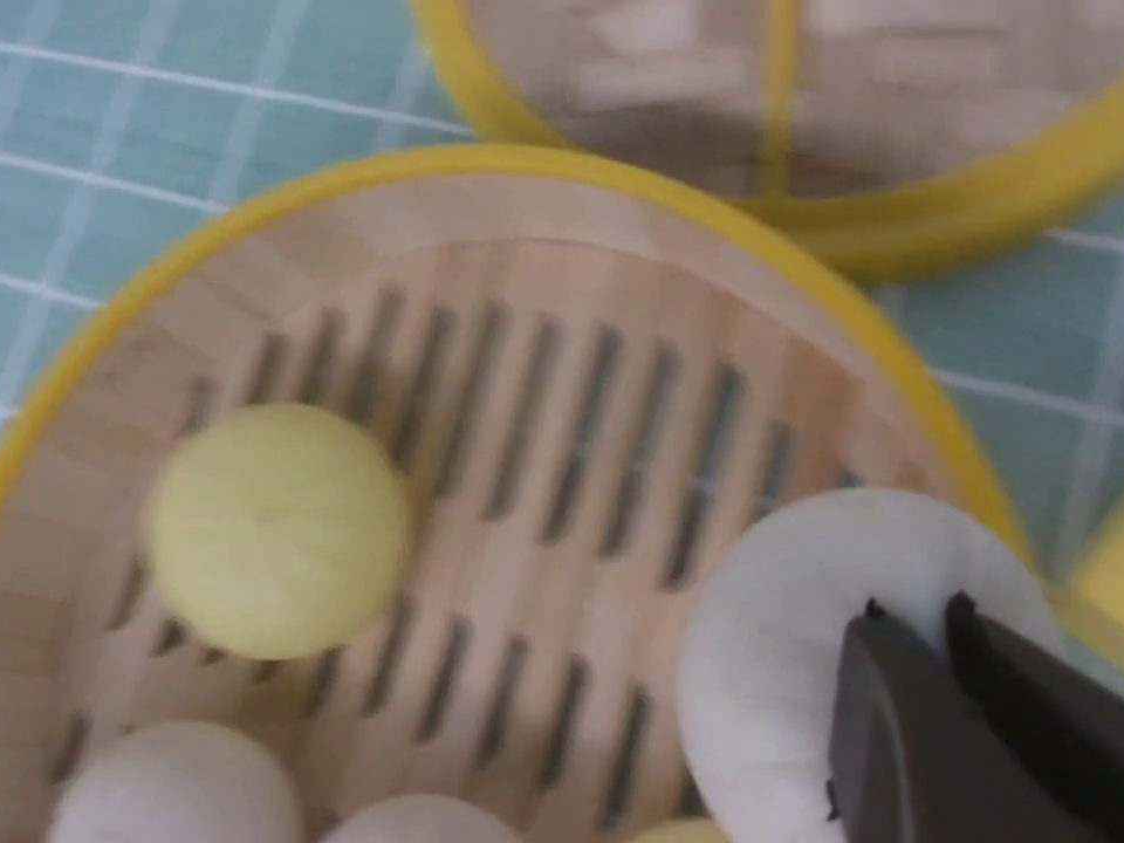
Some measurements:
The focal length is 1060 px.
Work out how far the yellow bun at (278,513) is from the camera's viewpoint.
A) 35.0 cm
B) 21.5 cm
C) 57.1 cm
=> B
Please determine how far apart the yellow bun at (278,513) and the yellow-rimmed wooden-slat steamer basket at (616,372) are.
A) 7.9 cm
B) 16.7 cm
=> A
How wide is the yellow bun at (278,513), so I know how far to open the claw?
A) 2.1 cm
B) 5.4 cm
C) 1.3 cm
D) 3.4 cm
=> B
